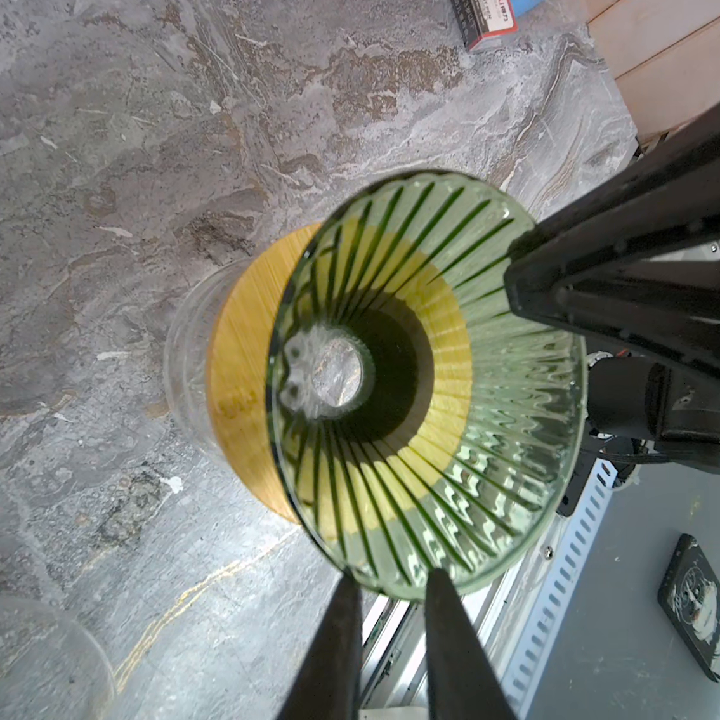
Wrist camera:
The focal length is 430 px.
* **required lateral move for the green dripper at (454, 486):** Right
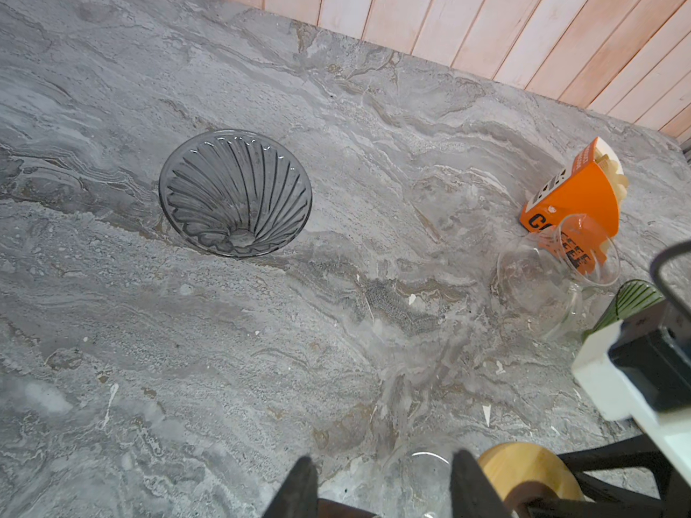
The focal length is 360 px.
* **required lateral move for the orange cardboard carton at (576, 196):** Right
